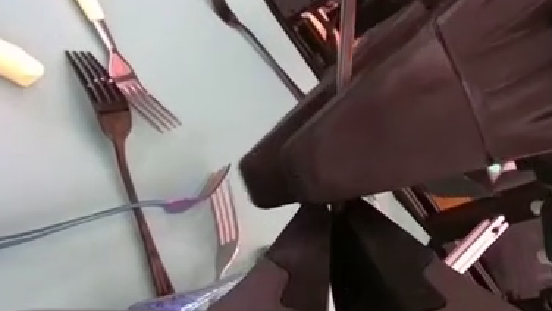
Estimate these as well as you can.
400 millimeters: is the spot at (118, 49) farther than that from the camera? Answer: No
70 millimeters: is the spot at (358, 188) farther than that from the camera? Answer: Yes
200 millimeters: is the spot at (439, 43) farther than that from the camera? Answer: No
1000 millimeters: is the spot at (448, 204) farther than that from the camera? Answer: No
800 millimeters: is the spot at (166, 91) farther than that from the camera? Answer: No
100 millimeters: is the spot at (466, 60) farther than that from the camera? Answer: No
